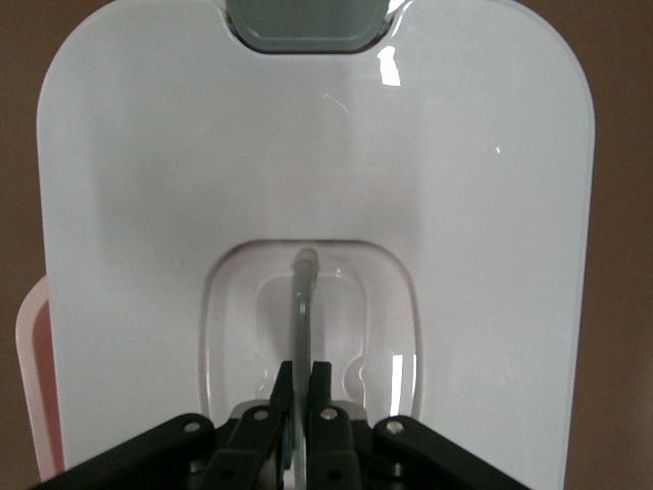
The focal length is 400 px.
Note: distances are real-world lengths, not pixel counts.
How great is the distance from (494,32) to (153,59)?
5.30 inches

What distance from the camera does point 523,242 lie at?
16.5 cm

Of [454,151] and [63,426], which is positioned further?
[63,426]

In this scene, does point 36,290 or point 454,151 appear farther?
point 36,290

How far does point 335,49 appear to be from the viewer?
154 millimetres

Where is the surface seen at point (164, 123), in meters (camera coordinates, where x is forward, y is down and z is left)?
(0.161, -0.052, 0.067)

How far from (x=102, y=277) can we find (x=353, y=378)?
4.65 inches

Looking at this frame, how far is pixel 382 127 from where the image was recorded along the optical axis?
160 mm

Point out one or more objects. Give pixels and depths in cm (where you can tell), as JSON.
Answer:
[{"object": "box", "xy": [34, 397]}, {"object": "lid", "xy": [183, 194], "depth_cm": 16.6}]

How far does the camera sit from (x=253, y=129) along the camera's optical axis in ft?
0.53

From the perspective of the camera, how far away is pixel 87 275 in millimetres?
170

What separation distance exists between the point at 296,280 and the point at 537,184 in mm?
107

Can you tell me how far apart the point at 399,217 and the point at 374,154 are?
0.03 m

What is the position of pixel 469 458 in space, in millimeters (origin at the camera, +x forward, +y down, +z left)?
(97, 52, -35)

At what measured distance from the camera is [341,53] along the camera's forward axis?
156 millimetres

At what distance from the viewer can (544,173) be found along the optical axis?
16.1 cm

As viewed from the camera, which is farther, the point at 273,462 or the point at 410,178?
the point at 410,178

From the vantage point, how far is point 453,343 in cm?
17.2
